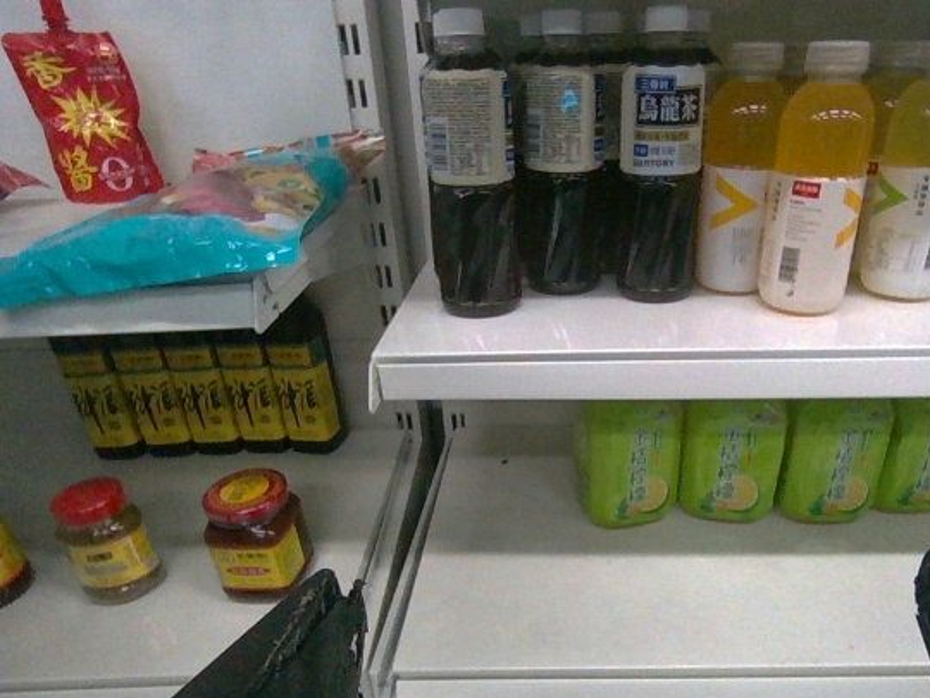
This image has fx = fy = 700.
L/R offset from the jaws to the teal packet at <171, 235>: Left 0.244 m
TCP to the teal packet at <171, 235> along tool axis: 0.352 m
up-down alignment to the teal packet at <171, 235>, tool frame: Down 0.047 m
